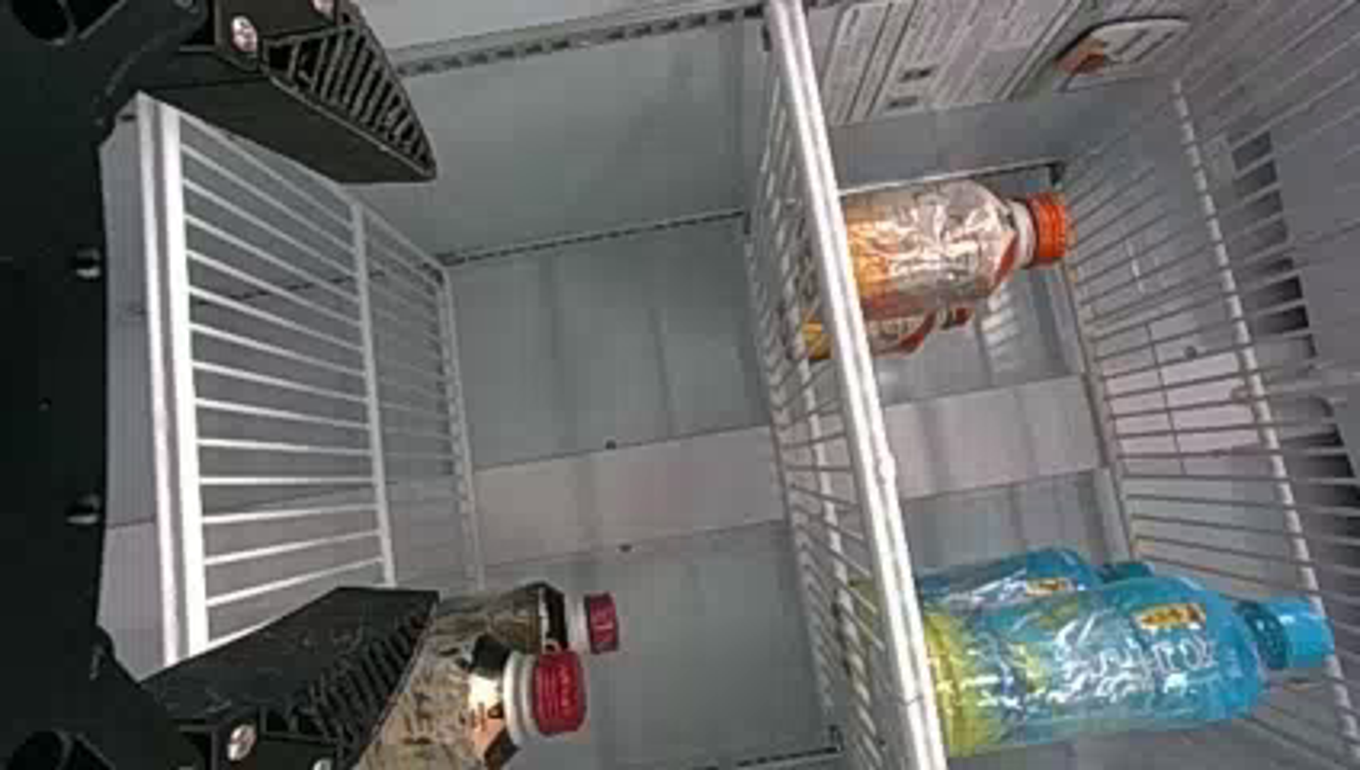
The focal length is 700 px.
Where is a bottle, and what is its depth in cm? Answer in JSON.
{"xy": [1140, 652], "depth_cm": 31.3}
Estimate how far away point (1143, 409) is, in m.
0.57
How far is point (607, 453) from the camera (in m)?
0.62
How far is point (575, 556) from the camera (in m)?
0.61
